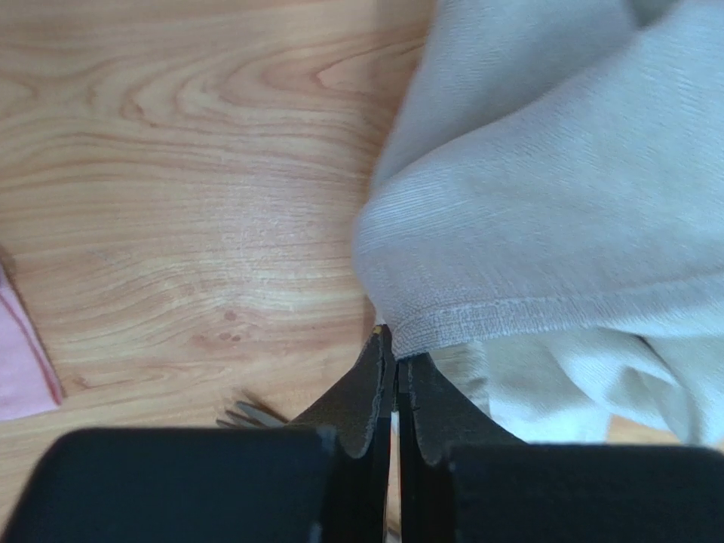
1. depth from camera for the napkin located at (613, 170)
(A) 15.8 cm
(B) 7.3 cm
A
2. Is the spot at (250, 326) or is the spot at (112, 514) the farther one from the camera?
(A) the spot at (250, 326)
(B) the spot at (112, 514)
A
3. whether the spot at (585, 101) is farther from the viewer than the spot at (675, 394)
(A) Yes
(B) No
B
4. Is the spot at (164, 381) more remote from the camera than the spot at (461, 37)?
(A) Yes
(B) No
A
